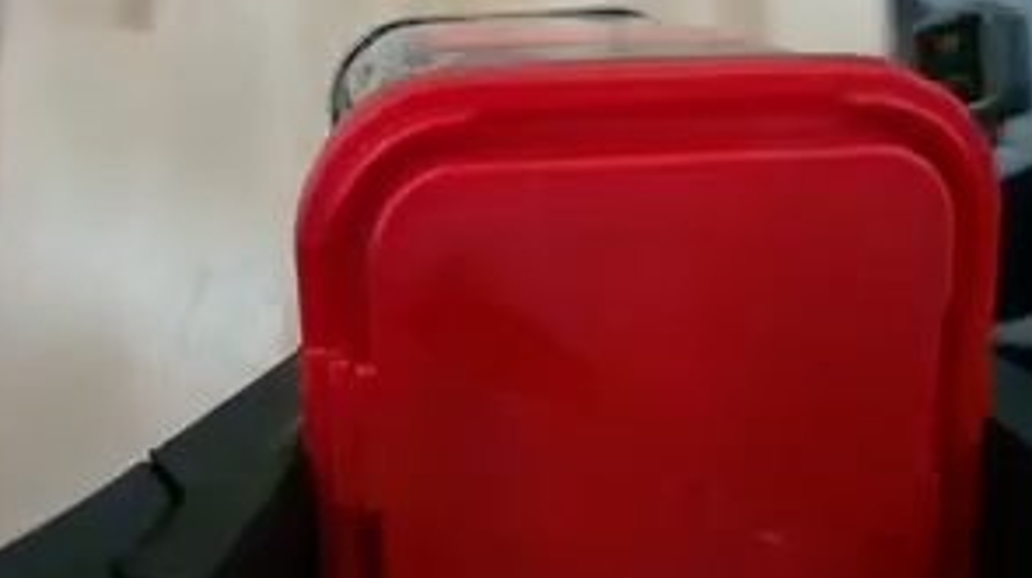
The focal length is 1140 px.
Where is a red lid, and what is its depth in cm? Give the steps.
Location: (634, 394)
Edges: (299, 399), (991, 399)
Span in the image = 991 - 299 = 692 px
Actual span: about 4.6 cm
Depth = focal length * actual span / span in the image = 1140 * 4.6 / 692 = 7.6 cm
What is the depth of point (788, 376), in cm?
7.3
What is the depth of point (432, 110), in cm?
6.9
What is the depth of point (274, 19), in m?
0.381
